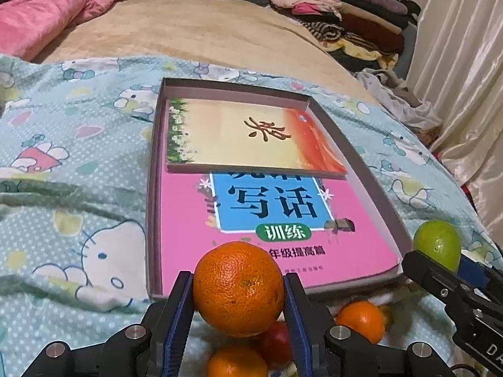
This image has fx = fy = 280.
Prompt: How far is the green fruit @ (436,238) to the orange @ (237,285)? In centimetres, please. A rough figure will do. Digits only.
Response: 14

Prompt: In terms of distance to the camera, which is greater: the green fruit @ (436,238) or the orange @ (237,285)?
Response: green fruit

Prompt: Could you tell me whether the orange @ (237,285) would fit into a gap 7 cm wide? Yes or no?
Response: yes

